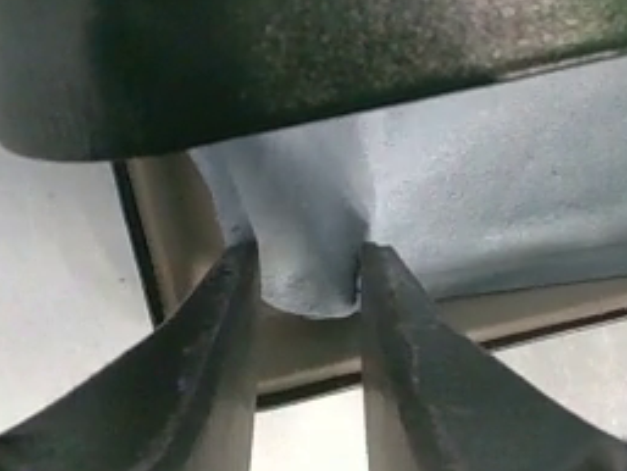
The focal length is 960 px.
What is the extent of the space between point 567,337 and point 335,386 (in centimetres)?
4.2

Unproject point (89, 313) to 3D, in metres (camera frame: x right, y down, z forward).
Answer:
(-0.037, 0.012, 0.157)

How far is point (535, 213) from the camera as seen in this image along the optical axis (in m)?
0.162

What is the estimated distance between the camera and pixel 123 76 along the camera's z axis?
0.215 ft

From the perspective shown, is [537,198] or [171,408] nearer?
[171,408]

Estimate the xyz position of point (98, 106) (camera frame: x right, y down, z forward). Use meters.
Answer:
(-0.015, -0.009, 0.066)

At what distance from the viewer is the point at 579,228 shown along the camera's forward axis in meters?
0.164

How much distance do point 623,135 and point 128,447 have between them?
11.2cm

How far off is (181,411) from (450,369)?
2.7 cm

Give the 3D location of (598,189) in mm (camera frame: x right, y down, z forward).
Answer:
(48, -8, 162)

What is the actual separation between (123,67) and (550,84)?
0.103m

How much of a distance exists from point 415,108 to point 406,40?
0.281 ft

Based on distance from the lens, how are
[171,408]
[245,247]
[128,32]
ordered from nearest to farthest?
[128,32] < [171,408] < [245,247]

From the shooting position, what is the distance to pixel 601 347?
0.571 feet

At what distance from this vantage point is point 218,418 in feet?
0.274

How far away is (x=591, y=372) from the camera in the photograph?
17.6 centimetres

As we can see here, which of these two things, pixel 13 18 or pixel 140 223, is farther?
pixel 140 223

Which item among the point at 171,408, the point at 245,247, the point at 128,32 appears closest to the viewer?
the point at 128,32

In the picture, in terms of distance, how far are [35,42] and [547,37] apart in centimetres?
3.7

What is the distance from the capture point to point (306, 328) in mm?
161

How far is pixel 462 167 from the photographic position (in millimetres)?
157

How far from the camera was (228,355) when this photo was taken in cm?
9.9

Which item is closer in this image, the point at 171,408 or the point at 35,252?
the point at 171,408
